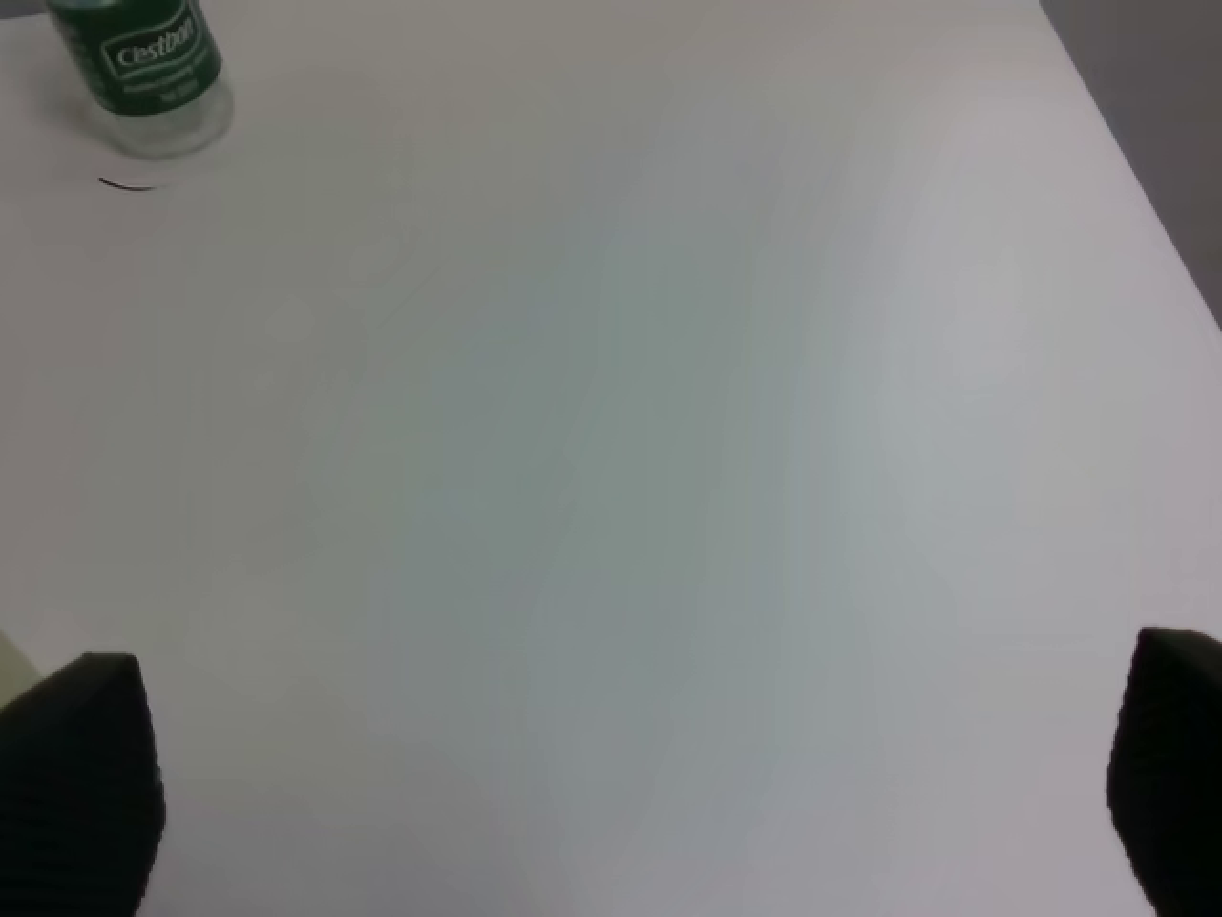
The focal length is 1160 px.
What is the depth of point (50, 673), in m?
0.35
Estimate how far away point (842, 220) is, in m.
0.48
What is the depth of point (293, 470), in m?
0.39
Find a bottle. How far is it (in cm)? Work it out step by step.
Pixel: (147, 121)
Endpoints: (86, 91), (211, 34)
Span in pixels = sqrt((211 - 86)^2 + (91 - 34)^2) = 137 px
Real span ≈ 5.4 cm
Depth = focal length * real span / span in pixels = 1160 * 5.4 / 137 = 45.7 cm
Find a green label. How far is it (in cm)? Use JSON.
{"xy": [132, 56], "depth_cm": 45.0}
